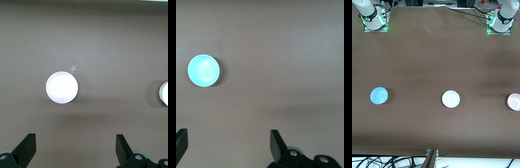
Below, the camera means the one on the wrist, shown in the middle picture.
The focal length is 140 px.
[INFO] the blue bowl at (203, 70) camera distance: 0.559 m.
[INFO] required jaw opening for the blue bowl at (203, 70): 0.120 m.
